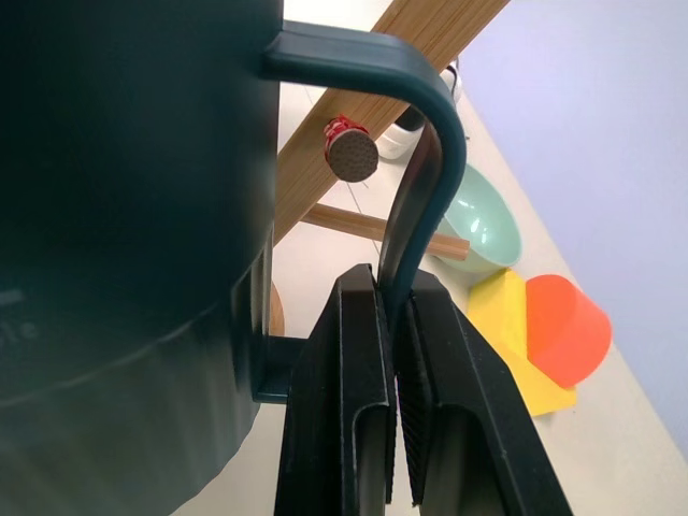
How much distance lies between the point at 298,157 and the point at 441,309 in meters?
0.076

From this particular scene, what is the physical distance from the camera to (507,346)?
356 millimetres

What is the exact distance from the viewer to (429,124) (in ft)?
0.217

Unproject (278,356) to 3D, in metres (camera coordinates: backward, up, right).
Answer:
(-0.107, -0.025, -0.015)

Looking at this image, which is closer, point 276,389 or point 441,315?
point 441,315

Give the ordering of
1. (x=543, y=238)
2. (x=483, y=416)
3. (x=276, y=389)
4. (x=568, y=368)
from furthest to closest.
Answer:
1. (x=543, y=238)
2. (x=568, y=368)
3. (x=276, y=389)
4. (x=483, y=416)

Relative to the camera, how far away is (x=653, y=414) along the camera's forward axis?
524 millimetres

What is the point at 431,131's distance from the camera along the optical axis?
6.6 cm

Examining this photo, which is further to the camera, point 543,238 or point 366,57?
point 543,238

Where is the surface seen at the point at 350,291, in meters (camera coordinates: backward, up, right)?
(-0.076, -0.006, 0.002)

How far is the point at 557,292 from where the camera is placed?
382 millimetres

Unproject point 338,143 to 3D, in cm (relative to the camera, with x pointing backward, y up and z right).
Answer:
(-11.3, 3.0, 0.0)

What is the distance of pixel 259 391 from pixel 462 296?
1.162 feet

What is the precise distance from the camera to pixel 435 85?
6.0cm

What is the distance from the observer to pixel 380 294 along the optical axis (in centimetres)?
7.8

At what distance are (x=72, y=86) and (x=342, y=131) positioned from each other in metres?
0.072

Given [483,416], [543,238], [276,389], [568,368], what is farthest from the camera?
[543,238]

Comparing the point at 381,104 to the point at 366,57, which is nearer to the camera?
the point at 366,57

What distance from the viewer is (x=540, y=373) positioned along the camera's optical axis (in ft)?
1.194

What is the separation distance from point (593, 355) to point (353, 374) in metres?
0.373

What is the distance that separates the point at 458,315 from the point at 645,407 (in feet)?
1.974

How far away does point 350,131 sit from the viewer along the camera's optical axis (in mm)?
113
